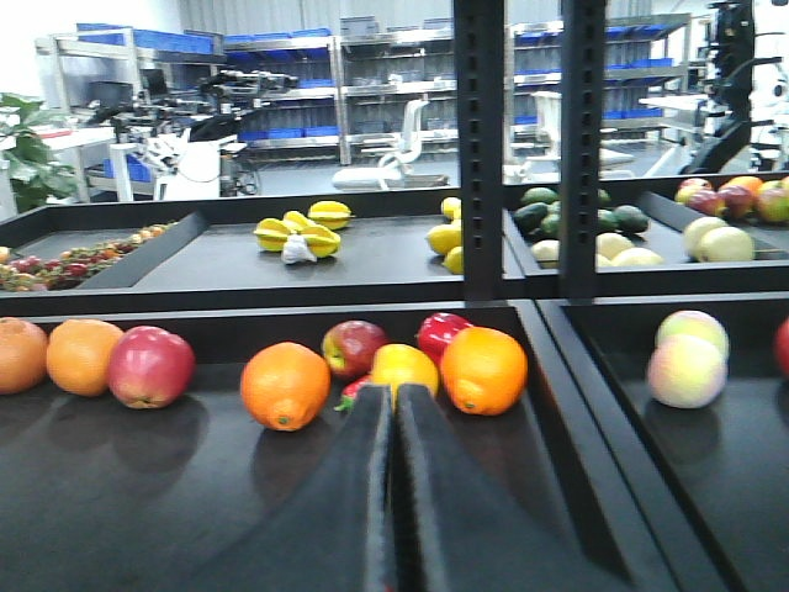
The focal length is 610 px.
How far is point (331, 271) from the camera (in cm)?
117.6
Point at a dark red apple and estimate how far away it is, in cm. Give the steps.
Position in the image: (152, 360)
Edges: (133, 407), (165, 331)
Span in pixels = sqrt((165 - 133)^2 + (407 - 331)^2) = 82 px
Actual span: about 9.2 cm
Depth = focal length * actual span / span in pixels = 610 * 9.2 / 82 = 68.4 cm
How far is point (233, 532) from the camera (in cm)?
51.8
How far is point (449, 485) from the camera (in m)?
0.081
